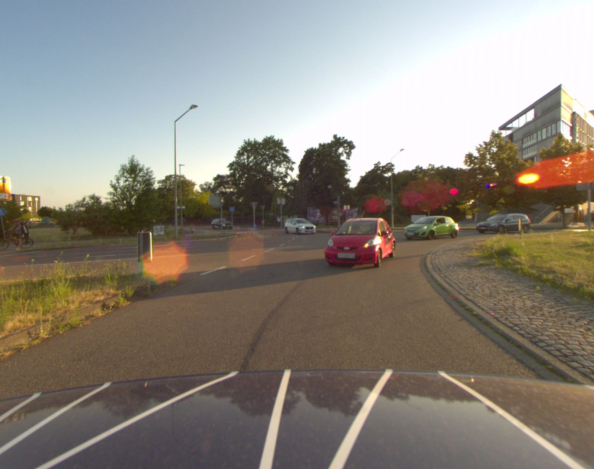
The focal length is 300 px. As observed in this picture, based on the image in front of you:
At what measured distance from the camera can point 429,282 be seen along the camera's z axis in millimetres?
7377

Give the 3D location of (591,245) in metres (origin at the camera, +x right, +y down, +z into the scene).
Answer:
(10.94, 0.40, 11.56)

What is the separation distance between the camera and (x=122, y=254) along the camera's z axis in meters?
15.1

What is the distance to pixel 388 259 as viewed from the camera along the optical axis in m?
11.4

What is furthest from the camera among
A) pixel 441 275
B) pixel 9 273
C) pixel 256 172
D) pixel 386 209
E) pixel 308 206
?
pixel 256 172

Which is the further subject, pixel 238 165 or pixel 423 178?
pixel 238 165

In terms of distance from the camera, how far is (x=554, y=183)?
39098mm

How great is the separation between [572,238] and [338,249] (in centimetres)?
1387

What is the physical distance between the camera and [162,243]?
69.1 feet

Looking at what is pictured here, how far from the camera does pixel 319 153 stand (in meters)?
54.0

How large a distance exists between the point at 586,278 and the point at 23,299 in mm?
11365

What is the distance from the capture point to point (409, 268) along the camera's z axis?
9309 mm

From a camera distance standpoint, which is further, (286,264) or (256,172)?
(256,172)

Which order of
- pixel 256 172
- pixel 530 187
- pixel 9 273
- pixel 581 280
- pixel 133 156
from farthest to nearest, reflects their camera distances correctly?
1. pixel 256 172
2. pixel 530 187
3. pixel 133 156
4. pixel 9 273
5. pixel 581 280

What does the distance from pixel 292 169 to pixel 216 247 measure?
178ft

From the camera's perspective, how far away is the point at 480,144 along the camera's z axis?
42.4 meters

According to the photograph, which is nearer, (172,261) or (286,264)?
(286,264)

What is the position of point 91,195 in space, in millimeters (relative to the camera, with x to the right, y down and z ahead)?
(-18531, -3516, 26262)

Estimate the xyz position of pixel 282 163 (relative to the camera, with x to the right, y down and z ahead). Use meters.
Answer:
(-3.47, -15.95, 66.49)

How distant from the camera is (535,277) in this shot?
674 centimetres

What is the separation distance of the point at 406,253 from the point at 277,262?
5.66 meters

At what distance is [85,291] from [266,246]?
40.3 feet

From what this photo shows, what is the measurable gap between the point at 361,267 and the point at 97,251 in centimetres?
1530
